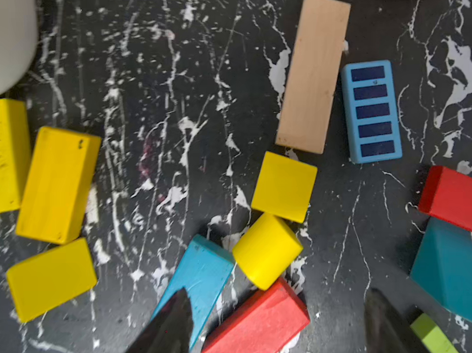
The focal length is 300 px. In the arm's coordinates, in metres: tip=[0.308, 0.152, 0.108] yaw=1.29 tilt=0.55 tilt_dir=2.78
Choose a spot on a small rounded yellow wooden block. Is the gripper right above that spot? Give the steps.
Small rounded yellow wooden block: at (267, 248)
Where the gripper would land: (275, 245)
Offset right in the image ≈ -0.005 m
Offset up in the image ≈ -0.002 m
Image right, in the arm's axes = (cos(yaw), sin(yaw)) = (cos(1.29), sin(1.29)) = (0.277, 0.961)
Image up, in the arm's axes = (-sin(yaw), cos(yaw)) = (-0.961, 0.277)
Move = offset right * image right + offset up * image up = -0.005 * (0.277, 0.961) + (-0.002) * (-0.961, 0.277) = (0.001, -0.005) m
New position = tip + move = (0.308, 0.152) + (0.001, -0.005) = (0.309, 0.147) m
Distance to move = sqrt(0.001^2 + (-0.005)^2) = 0.005 m
Lined up (within 0.02 m)? 0.005 < 0.02, so yes
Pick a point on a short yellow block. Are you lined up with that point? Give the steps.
Short yellow block: at (66, 151)
Where the gripper would land: (275, 245)
Offset right in the image ≈ -0.121 m
Offset up in the image ≈ 0.048 m
Image right, in the arm's axes = (cos(yaw), sin(yaw)) = (cos(1.29), sin(1.29)) = (0.277, 0.961)
Image up, in the arm's axes = (-sin(yaw), cos(yaw)) = (-0.961, 0.277)
Move = offset right * image right + offset up * image up = -0.121 * (0.277, 0.961) + 0.048 * (-0.961, 0.277) = (-0.080, -0.103) m
New position = tip + move = (0.308, 0.152) + (-0.080, -0.103) = (0.228, 0.049) m
Distance to move = sqrt((-0.080)^2 + (-0.103)^2) = 0.130 m
Lined up (within 0.02 m)? 0.130 >= 0.02, so no
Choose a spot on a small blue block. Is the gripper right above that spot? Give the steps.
Small blue block: at (447, 272)
Where the gripper would land: (275, 245)
Offset right in the image ≈ 0.098 m
Offset up in the image ≈ -0.016 m
Image right, in the arm's axes = (cos(yaw), sin(yaw)) = (cos(1.29), sin(1.29)) = (0.277, 0.961)
Image up, in the arm's axes = (-sin(yaw), cos(yaw)) = (-0.961, 0.277)
Move = offset right * image right + offset up * image up = 0.098 * (0.277, 0.961) + (-0.016) * (-0.961, 0.277) = (0.043, 0.090) m
New position = tip + move = (0.308, 0.152) + (0.043, 0.090) = (0.351, 0.242) m
Distance to move = sqrt(0.043^2 + 0.090^2) = 0.100 m
Lined up (within 0.02 m)? 0.100 >= 0.02, so no
